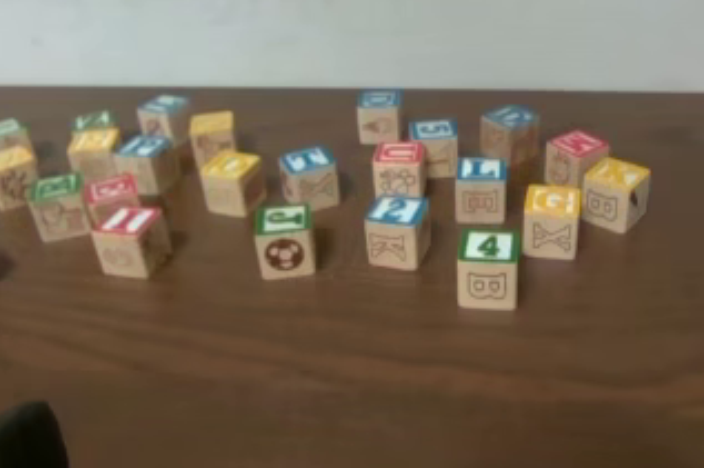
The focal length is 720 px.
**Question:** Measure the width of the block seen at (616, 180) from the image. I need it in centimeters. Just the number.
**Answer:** 3.6

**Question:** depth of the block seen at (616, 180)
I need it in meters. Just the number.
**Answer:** 0.420

